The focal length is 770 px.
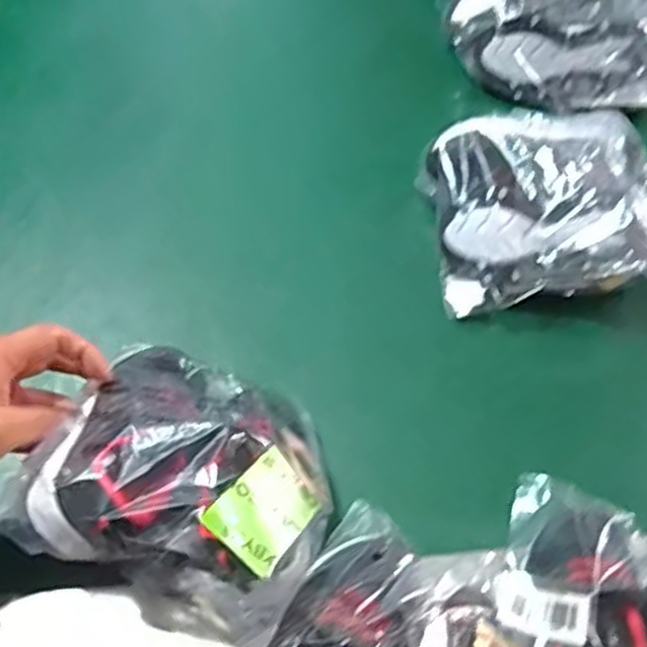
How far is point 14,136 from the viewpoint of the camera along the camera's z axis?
0.812 metres

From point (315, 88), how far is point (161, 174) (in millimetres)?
206

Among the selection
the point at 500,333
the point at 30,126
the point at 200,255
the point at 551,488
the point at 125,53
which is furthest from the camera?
the point at 125,53

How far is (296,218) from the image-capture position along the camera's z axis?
756mm

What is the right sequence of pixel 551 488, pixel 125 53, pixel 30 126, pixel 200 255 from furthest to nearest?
pixel 125 53 > pixel 30 126 > pixel 200 255 > pixel 551 488

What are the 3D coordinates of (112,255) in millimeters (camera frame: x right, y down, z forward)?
(-191, -60, 722)

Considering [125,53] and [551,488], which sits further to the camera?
[125,53]

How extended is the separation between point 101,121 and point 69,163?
6.8 centimetres

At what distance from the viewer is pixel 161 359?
1.802 feet

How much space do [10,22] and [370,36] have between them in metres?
0.413

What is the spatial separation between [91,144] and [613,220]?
51.2cm

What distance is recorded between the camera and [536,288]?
0.627 m

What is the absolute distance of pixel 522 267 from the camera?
0.633 m

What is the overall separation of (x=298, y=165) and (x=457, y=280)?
23.1 cm

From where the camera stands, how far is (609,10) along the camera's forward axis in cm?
78.0

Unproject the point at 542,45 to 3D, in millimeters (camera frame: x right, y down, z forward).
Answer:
(224, -282, 800)

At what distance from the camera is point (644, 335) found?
625 mm

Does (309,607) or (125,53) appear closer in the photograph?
(309,607)

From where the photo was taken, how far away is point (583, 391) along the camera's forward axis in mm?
592

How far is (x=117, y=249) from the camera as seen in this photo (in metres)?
0.726

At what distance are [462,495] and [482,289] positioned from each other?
18.5 cm

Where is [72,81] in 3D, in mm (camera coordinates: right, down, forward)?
(-266, -255, 874)
